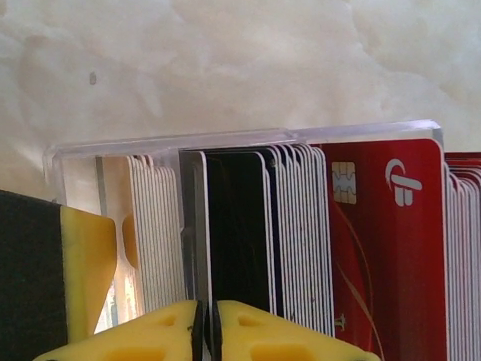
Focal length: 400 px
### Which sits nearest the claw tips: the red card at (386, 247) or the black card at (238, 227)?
black card

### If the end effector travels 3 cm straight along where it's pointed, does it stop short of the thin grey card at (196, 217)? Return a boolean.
False

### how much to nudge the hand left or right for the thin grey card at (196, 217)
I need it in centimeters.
0.3 left

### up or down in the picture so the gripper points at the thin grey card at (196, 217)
up

